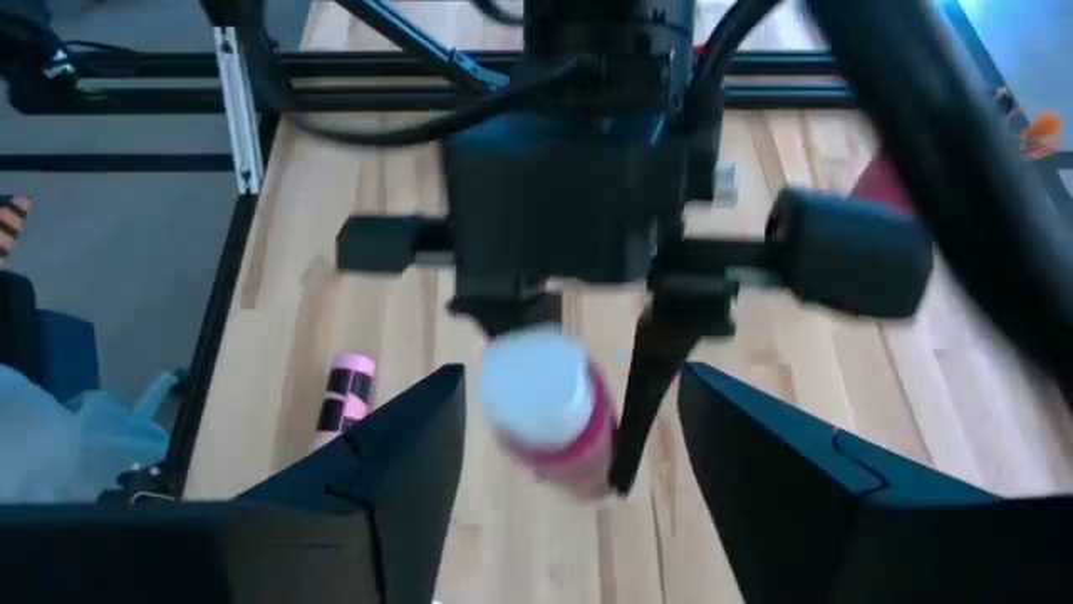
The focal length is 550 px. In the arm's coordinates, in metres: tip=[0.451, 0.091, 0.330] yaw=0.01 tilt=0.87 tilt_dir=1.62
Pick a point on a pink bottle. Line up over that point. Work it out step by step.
Pink bottle: pixel (545, 396)
Spot straight below the gripper: (570, 543)
Error right in the image ≈ -0.009 m
Error up in the image ≈ 0.006 m
Image right, in the arm's axes = (cos(yaw), sin(yaw)) = (cos(0.01), sin(0.01)) = (1.000, 0.010)
Image up, in the arm's axes = (-sin(yaw), cos(yaw)) = (-0.010, 1.000)
Move = error right × image right + error up × image up = -0.009 × (1.000, 0.010) + 0.006 × (-0.010, 1.000) = (-0.009, 0.006) m
New position = tip + move = (0.451, 0.091) + (-0.009, 0.006) = (0.442, 0.097) m
Length of the move = √((-0.009)² + 0.006²) = 0.011 m
Lined up before moving (within 0.02 m)? 0.011 < 0.02, so yes
